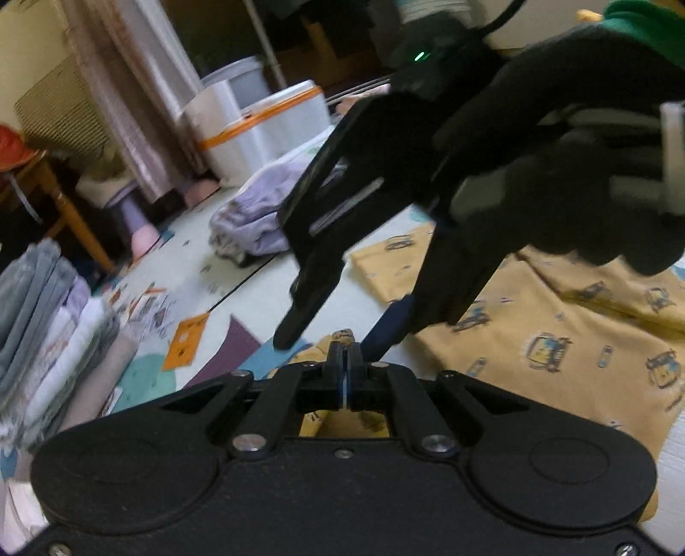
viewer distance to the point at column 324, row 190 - 138mm
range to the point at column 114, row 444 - 49mm
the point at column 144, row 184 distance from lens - 715mm
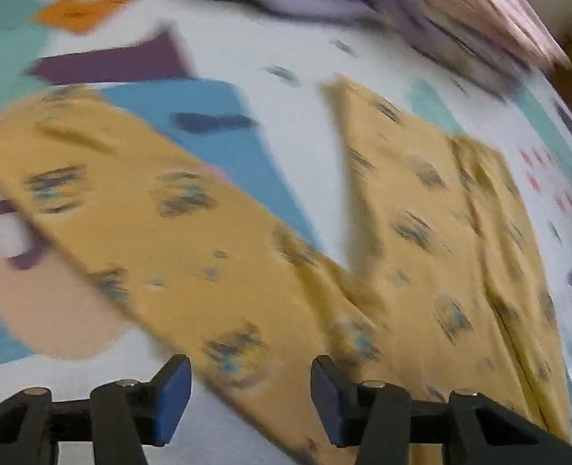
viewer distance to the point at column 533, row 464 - 57mm
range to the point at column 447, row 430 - 85mm
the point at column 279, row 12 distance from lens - 395mm
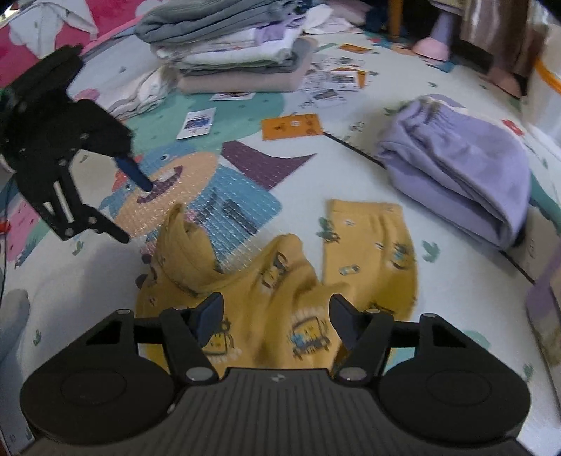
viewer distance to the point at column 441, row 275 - 219mm
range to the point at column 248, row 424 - 41mm
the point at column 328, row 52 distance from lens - 516mm
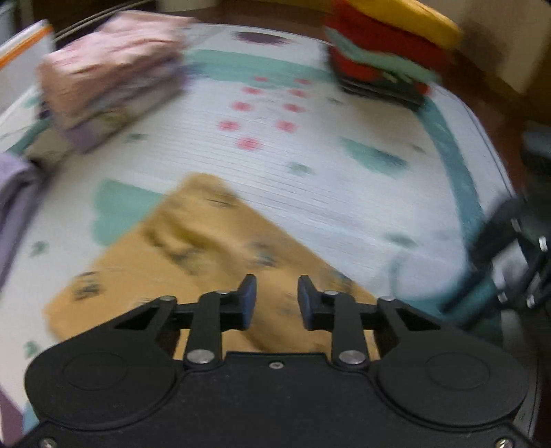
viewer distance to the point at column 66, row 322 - 158mm
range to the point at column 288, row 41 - 547mm
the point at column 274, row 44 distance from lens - 525mm
